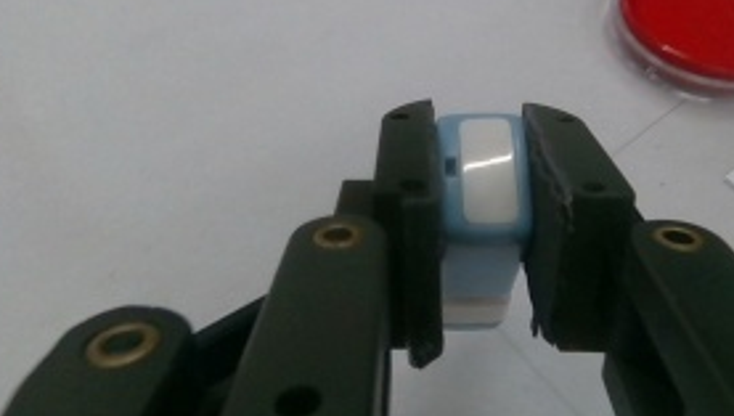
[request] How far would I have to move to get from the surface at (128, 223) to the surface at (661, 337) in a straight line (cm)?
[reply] 17.5 centimeters
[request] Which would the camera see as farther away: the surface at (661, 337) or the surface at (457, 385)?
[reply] The surface at (457, 385)
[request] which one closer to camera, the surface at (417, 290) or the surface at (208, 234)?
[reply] The surface at (417, 290)
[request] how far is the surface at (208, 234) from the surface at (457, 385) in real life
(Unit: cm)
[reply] 9.3 centimeters
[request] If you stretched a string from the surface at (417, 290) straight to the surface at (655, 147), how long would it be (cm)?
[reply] 15.2 centimeters
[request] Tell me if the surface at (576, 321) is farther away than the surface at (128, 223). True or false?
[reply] False
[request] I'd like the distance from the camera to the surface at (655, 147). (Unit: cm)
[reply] 19.9 centimeters
